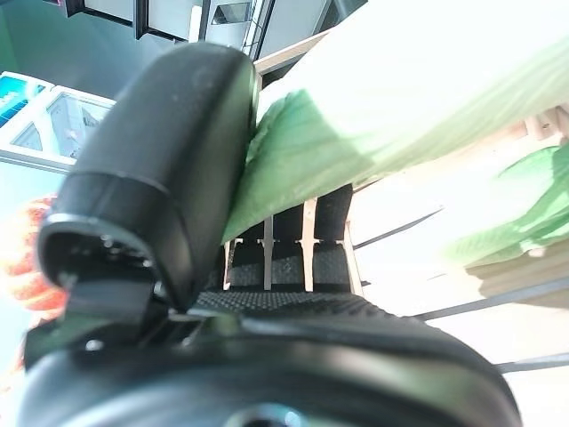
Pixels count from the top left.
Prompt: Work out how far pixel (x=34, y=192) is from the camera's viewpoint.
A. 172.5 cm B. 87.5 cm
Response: B. 87.5 cm

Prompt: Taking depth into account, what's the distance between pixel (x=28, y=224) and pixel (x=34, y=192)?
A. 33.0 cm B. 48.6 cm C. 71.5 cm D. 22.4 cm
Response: C. 71.5 cm

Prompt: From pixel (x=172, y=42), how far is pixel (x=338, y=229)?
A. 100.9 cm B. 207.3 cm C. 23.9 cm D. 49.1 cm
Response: B. 207.3 cm

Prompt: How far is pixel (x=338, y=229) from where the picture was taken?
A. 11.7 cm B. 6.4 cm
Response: A. 11.7 cm

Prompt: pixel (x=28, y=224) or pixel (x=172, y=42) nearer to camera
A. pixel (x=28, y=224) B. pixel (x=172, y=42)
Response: A. pixel (x=28, y=224)

